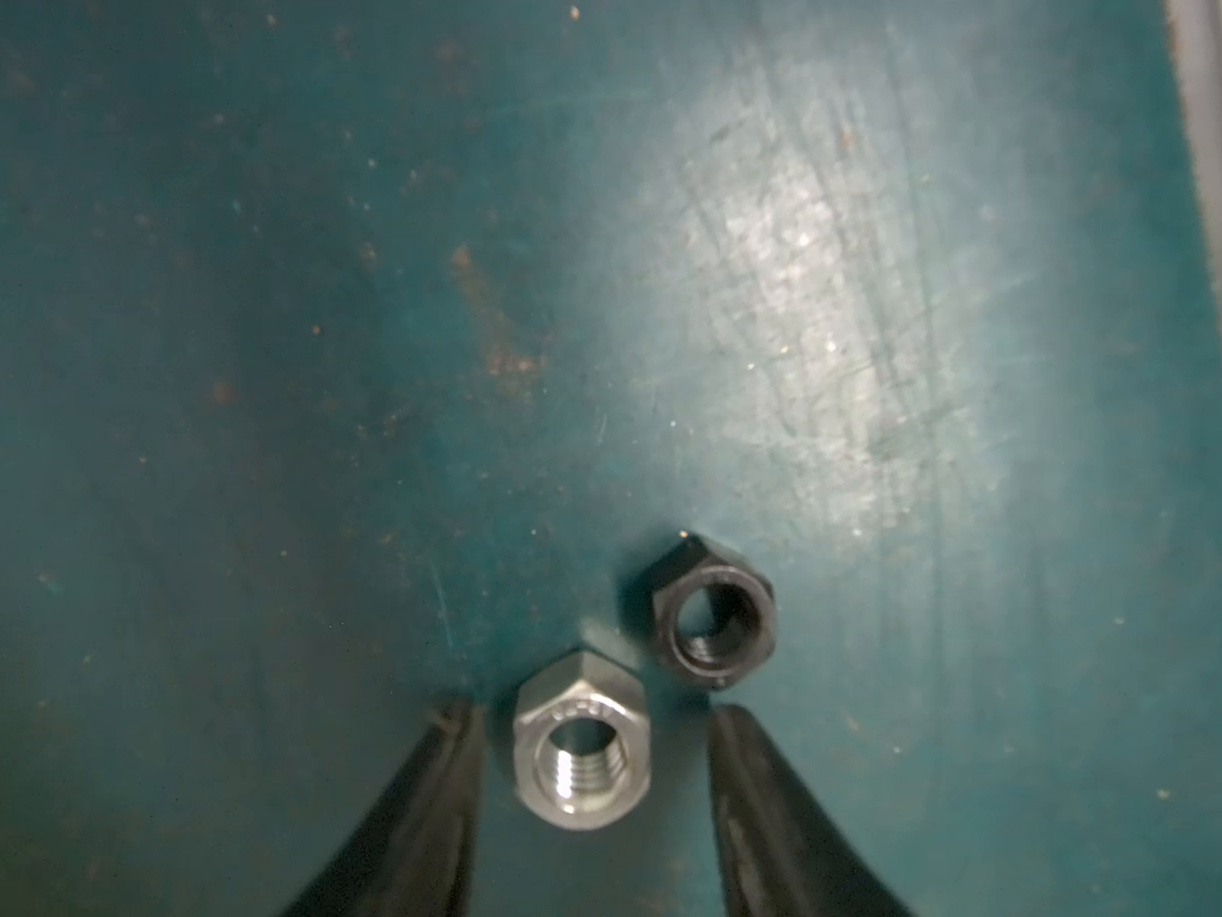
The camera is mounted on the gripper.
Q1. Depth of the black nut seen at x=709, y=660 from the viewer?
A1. 9.0 centimeters

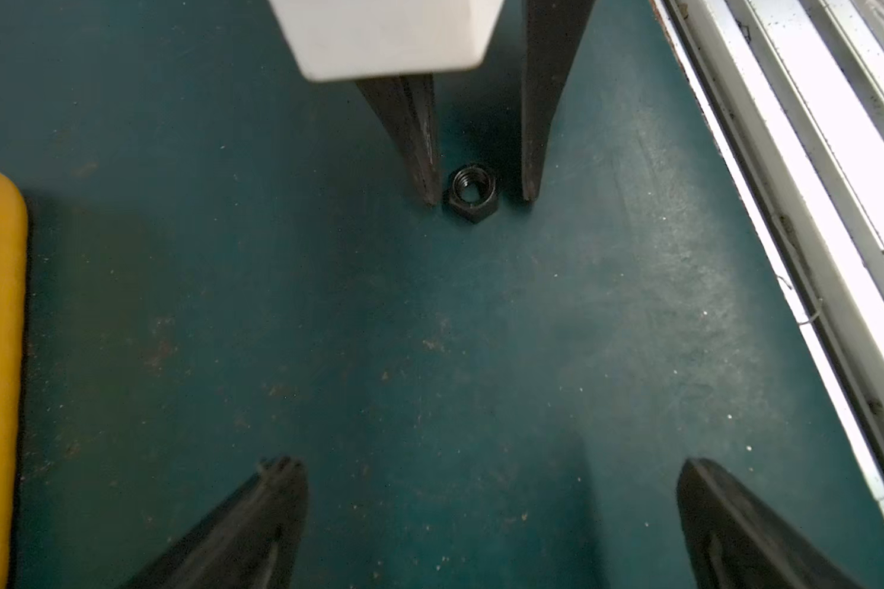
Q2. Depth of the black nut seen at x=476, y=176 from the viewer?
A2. 17.4 centimeters

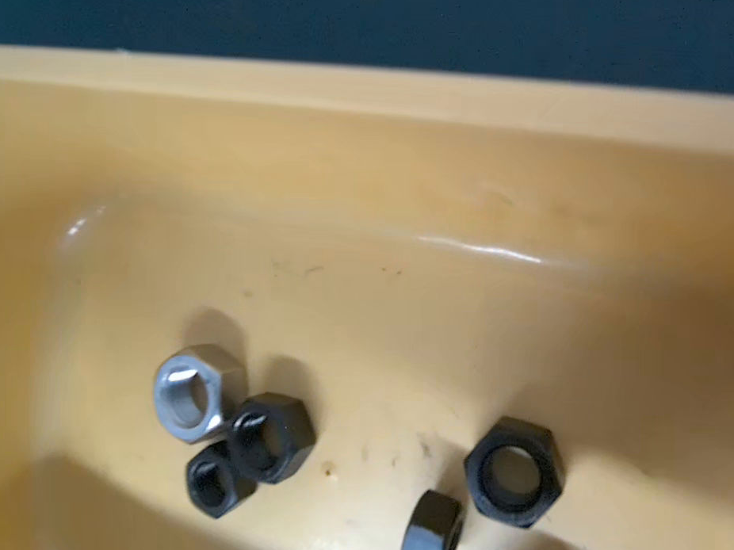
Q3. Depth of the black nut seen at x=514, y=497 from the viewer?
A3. 12.5 centimeters

